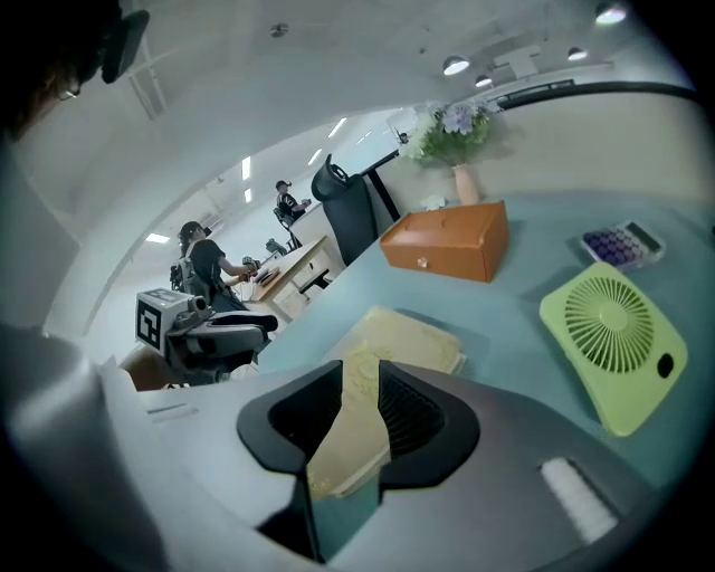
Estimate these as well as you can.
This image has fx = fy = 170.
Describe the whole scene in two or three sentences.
A wide-angle view looks past a gripper with black jaws at a blue-green tabletop holding a pale yellowish book-like object, an orange-brown box, a light green fan, a calculator with purple keys and a vase of flowers. Behind the table is a bright white room with ceiling lights, where one person stands at a wooden desk and another sits farther back. A black-and-white square marker is visible on a piece of equipment at the left.

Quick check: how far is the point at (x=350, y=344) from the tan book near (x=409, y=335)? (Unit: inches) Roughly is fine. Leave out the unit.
3

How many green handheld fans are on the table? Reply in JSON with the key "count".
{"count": 1}

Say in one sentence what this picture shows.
A gripper's black jaws are over a pale book-like object on a blue-green table, with other items on the table and people working in the room behind.

